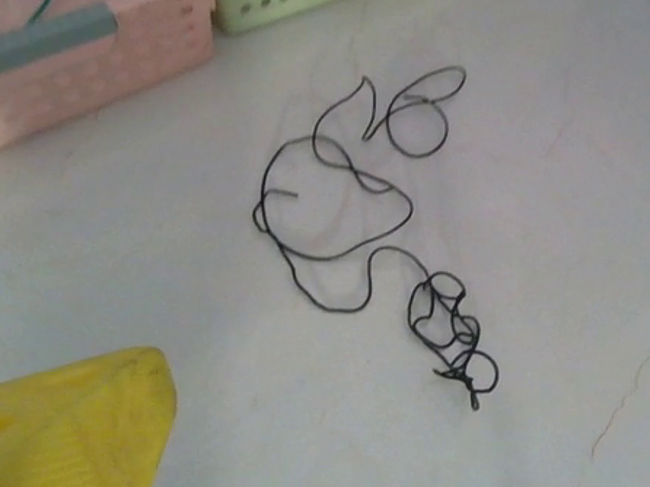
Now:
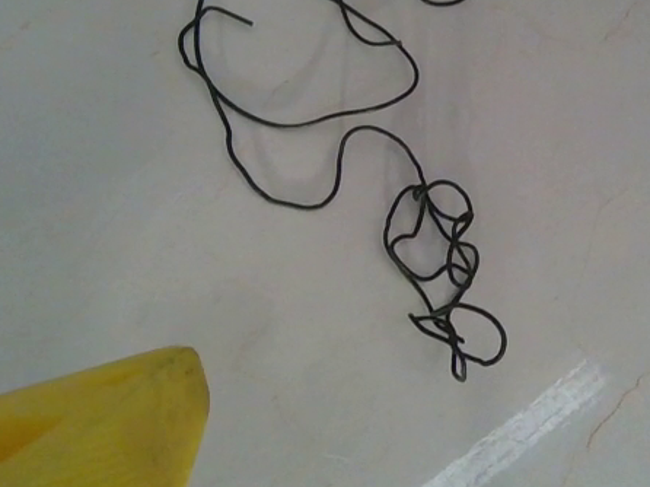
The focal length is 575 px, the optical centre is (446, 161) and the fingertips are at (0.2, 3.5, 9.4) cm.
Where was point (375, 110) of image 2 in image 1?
[387, 235]
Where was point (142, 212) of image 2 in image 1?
[245, 332]
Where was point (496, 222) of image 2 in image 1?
[488, 298]
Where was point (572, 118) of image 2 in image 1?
[531, 214]
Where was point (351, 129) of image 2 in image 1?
[373, 250]
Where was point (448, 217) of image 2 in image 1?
[449, 298]
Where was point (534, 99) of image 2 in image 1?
[500, 206]
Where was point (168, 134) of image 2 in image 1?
[254, 278]
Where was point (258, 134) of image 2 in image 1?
[313, 267]
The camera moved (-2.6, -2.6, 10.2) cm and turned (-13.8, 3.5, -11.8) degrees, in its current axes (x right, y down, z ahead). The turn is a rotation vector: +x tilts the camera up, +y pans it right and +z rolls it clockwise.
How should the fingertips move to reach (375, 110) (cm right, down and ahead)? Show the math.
Same point in image 1: (387, 235)
Lens distortion: small
Without the rotation = (387, 235) rotated by (13.8, -3.5, 11.8) degrees = (352, 79)
Shift in y = 79 - 110 = -31 px
Pixels from centre = 79 - 161 = -82 px
Depth = (focal length · move down - pixels from centre · move ahead) / shift = (575 · (-2.6) - (-82) · 10.2) / (-31) = (-1495 - (-836.4)) / (-31) = -658.6 / (-31) = 21.2 cm
Right of the camera = (x - centre x) · depth / focal length = (375 - 446) · 21.2 / 575 = -2.6 cm
Down from the camera = (y - centre y) · depth / focal length = (110 - 161) · 21.2 / 575 = -1.9 cm
Offset = (right, down, depth) - fingertips = (-2.6, -1.9, 21.2) - (0.2, 3.5, 9.4) = (-2.8, -5.4, 11.8) cm
Between the fingers? no
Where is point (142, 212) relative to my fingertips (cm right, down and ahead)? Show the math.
Same point in image 1: (245, 332)
Lens distortion: small
Without the rotation = (245, 332) rotated by (13.8, -3.5, 11.8) degrees = (195, 145)
Shift in y = 145 - 212 = -67 px
Pixels from centre = 145 - 161 = -16 px
Depth = (focal length · move down - pixels from centre · move ahead) / shift = (575 · (-2.6) - (-16) · 10.2) / (-67) = (-1495 - (-163.2)) / (-67) = -1331.8 / (-67) = 19.9 cm
Right of the camera = (x - centre x) · depth / focal length = (142 - 446) · 19.9 / 575 = -10.5 cm
Down from the camera = (y - centre y) · depth / focal length = (212 - 161) · 19.9 / 575 = 1.8 cm
Offset = (right, down, depth) - fingertips = (-10.5, 1.8, 19.9) - (0.2, 3.5, 9.4) = (-10.7, -1.7, 10.5) cm
Between the fingers? no
